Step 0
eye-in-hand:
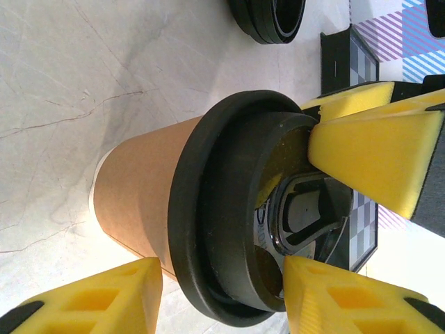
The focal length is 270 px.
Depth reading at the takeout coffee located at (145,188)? around 100 millimeters
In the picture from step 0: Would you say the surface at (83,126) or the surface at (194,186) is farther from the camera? the surface at (83,126)
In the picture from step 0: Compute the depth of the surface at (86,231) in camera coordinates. around 146 millimeters
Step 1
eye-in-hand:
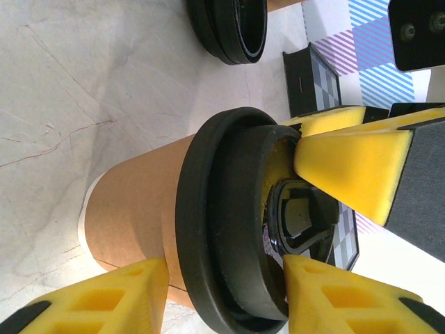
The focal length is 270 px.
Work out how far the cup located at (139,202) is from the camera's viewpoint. around 104 millimeters
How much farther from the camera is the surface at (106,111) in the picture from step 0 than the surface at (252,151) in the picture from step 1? 69 millimeters
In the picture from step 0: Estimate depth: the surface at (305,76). around 357 millimeters
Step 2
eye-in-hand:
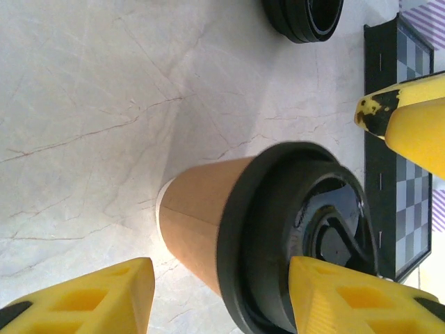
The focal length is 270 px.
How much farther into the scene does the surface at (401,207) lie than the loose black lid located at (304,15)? around 158 millimeters
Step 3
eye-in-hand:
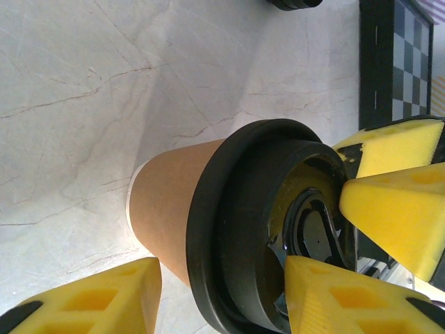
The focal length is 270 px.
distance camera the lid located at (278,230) around 92 millimeters
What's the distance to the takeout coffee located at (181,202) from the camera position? around 108 millimeters
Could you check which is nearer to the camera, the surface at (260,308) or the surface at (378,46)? the surface at (260,308)
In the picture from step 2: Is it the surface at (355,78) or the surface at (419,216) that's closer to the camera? the surface at (355,78)
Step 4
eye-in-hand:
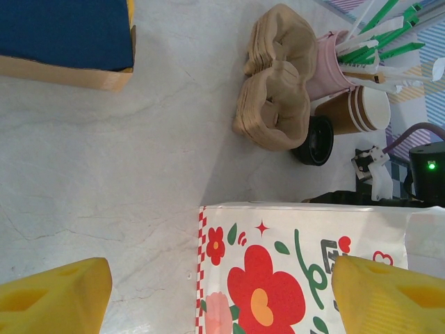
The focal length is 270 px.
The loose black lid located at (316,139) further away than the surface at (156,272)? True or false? true
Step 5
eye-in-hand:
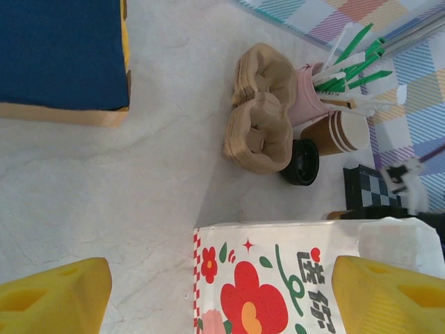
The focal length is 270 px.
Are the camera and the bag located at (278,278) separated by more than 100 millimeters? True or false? true
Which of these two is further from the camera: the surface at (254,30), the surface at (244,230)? the surface at (254,30)
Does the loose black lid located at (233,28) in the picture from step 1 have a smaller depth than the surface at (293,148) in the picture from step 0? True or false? false
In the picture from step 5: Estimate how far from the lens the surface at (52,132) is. around 333 millimeters
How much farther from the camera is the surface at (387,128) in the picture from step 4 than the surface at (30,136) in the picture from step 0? 664 millimeters
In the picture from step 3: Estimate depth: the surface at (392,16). around 327 millimeters
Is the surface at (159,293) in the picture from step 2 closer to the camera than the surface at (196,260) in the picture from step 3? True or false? false
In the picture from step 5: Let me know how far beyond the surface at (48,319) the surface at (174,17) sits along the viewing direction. around 414 millimeters
